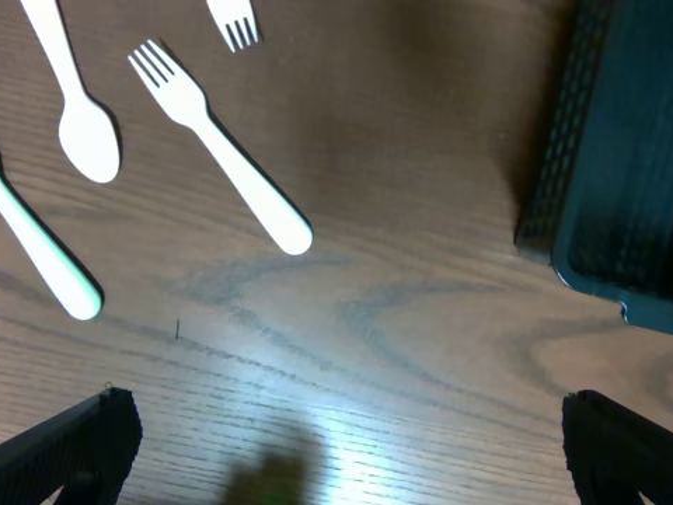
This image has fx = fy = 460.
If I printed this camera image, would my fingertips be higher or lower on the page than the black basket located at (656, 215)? The fingertips are lower in the camera image.
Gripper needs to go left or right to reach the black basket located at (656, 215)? My answer: right.
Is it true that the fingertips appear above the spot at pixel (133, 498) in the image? Yes.
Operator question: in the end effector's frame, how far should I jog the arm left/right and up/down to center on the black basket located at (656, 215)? You'd move 20.6 cm right and 3.7 cm down.
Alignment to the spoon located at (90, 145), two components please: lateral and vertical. Roughly 16.1 cm left and 0.7 cm up.
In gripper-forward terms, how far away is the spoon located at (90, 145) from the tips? It's 21.7 cm.
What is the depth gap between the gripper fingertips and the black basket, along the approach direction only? The black basket: 20.9 cm.
